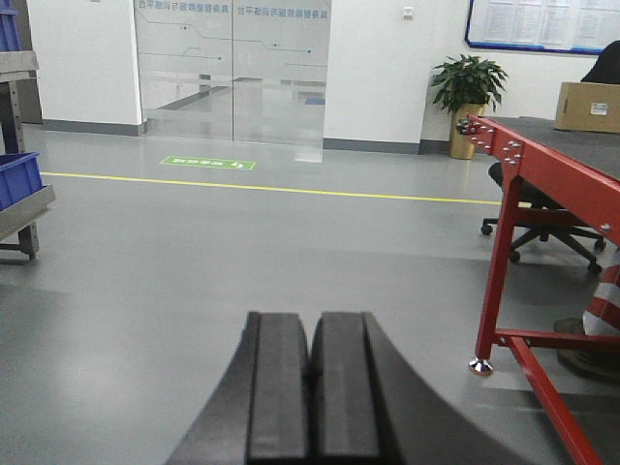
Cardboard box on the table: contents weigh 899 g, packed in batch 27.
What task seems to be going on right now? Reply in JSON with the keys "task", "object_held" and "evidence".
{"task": "unclear; no manipulation is visible", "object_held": null, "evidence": "the gripper points across open floor and nothing can be seen in its grasp"}
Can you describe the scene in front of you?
I'm looking across a wide, shiny grey floor in what looks like an industrial or workshop space, with dark gripper fingers at the bottom of my view. On the right is a table with a red frame, with a cardboard box on top and an office chair behind it, and on the left is part of a metal rack with blue bins. Farther back there are white walls, glass panels, a potted plant and a yellow line on the floor.
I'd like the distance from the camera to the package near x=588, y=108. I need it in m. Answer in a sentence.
The depth is 1.56 meters.
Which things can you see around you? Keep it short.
Red-framed table, cardboard box, office chair, potted plant, metal rack, blue bins
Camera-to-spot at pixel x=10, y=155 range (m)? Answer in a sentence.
It's roughly 1.95 meters from the lens.
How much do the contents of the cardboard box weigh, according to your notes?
899 g
